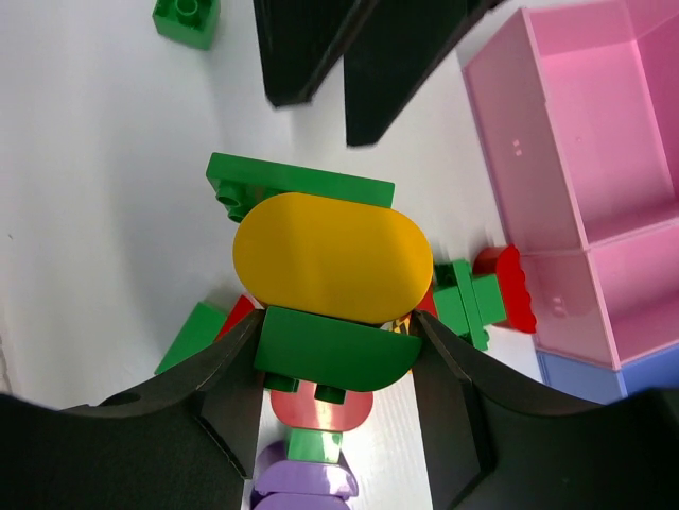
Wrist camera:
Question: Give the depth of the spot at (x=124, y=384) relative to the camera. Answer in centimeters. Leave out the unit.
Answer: 25.6

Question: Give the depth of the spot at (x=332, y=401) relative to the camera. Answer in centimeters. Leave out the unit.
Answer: 12.4

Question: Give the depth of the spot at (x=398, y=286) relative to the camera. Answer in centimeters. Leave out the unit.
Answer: 12.4

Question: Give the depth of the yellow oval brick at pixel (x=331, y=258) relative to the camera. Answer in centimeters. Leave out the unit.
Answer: 12.6

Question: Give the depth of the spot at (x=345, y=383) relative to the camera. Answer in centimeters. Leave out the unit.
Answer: 11.8

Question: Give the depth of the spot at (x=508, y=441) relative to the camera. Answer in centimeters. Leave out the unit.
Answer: 6.2

